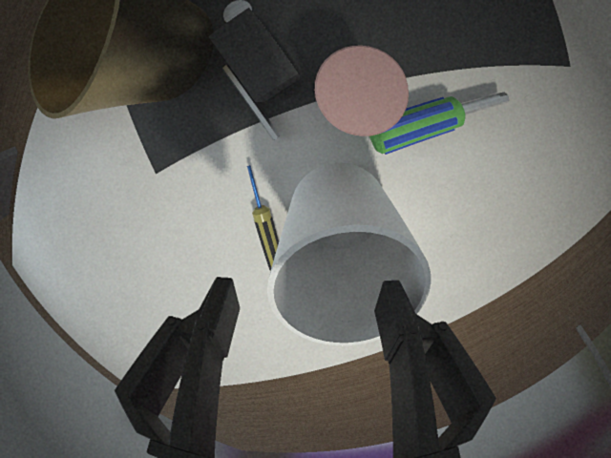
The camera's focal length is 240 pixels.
Which is further into the scene, the mug seen at 342,263 or the cylinder seen at 361,91?

The mug

Is distance camera to the coin seen at 235,9 smaller than 300 mm? Yes or no?

Yes

Estimate how far from the lens the point at 482,235 is.

202 mm

What's farther from the viewpoint: the block seen at 254,56 or the screwdriver seen at 264,225?

The screwdriver

